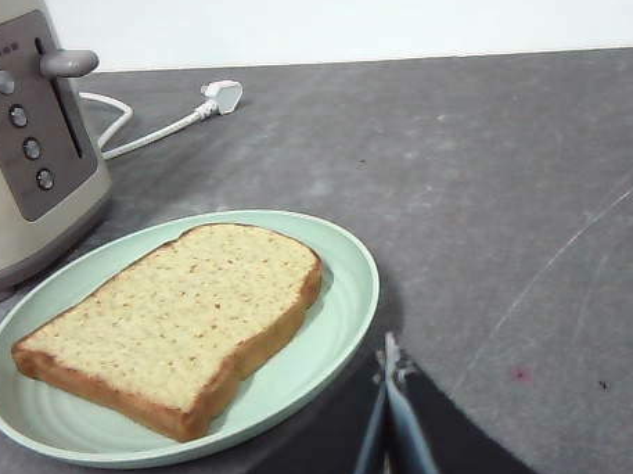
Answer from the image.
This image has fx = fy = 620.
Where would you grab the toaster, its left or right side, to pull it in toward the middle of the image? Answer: Right.
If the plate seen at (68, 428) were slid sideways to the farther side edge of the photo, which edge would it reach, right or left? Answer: Right.
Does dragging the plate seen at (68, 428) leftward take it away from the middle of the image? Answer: Yes.
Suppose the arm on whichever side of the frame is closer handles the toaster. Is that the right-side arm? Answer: No.
